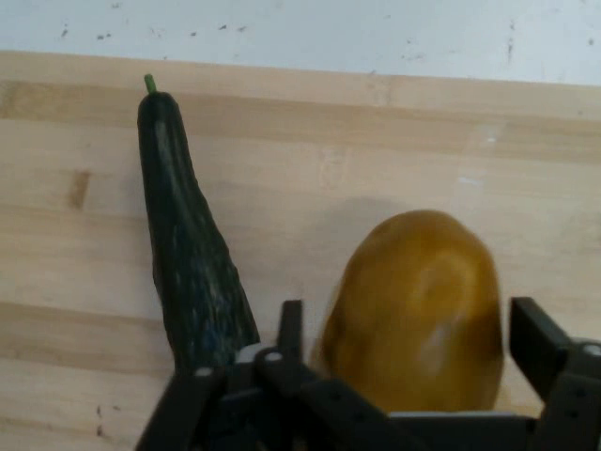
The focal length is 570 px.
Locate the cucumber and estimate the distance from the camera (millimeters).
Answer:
(188,245), 229 millimeters

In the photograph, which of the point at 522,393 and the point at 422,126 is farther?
the point at 422,126

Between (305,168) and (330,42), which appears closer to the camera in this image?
(305,168)

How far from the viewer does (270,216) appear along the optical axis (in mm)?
267

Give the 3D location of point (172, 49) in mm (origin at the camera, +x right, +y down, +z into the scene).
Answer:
(-74, -102, 330)

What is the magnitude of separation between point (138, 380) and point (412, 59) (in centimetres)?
21.5

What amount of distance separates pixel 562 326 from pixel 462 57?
0.502ft

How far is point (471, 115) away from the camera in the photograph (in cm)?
28.1

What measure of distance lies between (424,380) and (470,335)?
21 millimetres

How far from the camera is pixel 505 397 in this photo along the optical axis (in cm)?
23.0

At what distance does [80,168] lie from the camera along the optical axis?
0.285 m

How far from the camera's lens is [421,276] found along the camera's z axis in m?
0.171

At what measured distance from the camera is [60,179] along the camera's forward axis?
28.4 cm

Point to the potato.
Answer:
[418, 305]

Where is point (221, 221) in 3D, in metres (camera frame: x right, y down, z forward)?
(-0.038, -0.002, 0.268)

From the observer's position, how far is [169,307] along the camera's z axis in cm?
22.4

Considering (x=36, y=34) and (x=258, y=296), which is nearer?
(x=258, y=296)

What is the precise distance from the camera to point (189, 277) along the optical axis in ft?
0.729

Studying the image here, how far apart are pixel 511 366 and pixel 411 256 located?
0.092 meters

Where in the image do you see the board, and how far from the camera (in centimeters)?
(310, 197), 27.0 centimeters
